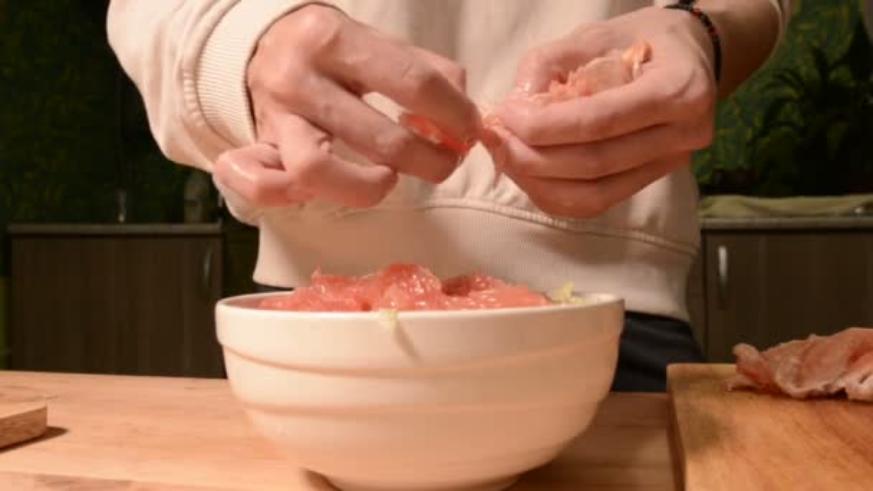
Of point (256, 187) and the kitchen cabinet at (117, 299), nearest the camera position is point (256, 187).
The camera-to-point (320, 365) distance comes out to 65.8 cm.
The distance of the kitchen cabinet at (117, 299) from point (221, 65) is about 167.3 cm.
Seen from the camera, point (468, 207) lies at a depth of 97.3 cm.
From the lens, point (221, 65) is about 84.7 cm away.
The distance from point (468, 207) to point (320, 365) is 33.5 cm.
